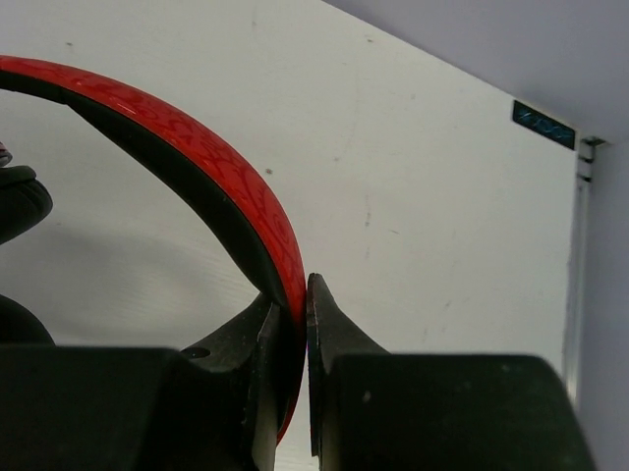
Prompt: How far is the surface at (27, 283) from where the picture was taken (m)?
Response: roughly 0.300 m

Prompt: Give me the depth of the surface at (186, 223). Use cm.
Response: roughly 34.5 cm

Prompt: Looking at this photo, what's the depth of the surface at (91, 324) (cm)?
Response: roughly 31.0 cm

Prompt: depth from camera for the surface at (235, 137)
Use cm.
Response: roughly 37.3 cm

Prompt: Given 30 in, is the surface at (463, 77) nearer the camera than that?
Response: yes

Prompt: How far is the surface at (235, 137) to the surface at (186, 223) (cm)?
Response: roughly 9.7 cm

